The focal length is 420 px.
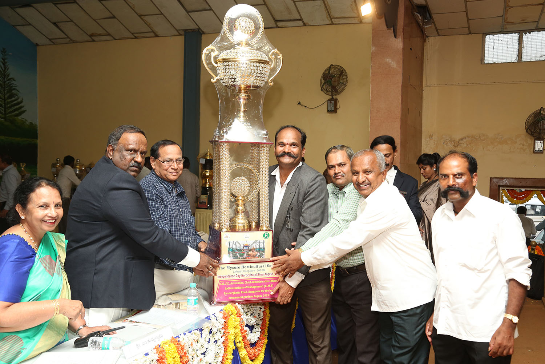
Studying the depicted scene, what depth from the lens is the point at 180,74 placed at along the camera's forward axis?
318 inches

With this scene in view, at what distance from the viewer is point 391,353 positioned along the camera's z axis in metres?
2.38

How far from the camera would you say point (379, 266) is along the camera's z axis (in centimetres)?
233

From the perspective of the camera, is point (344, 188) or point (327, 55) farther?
point (327, 55)

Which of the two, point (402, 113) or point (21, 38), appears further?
point (21, 38)

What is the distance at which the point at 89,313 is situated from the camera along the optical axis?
6.56 ft

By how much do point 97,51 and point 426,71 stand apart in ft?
21.0

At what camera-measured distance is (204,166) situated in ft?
24.3

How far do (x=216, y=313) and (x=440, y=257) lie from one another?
1.19 metres

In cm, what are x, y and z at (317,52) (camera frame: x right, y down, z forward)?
(78, -225, 730)

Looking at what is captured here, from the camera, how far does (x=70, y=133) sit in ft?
28.8

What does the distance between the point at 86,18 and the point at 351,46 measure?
16.0ft

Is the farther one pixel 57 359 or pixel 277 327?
pixel 277 327

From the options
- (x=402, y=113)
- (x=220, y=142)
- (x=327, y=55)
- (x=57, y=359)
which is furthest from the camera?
(x=327, y=55)

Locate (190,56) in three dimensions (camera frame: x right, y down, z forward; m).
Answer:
(-1.54, -2.33, 7.85)

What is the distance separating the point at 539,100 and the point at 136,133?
7.17 meters

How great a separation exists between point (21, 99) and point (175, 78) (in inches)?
130

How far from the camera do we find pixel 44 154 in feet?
29.5

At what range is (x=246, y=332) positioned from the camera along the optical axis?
2379 millimetres

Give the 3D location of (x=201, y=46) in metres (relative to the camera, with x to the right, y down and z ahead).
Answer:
(-1.34, -2.57, 7.95)

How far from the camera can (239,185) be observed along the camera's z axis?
2479 millimetres

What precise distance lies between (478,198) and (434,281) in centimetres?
57

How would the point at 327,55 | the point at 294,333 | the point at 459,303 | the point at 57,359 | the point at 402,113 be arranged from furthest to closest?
the point at 327,55, the point at 402,113, the point at 294,333, the point at 459,303, the point at 57,359
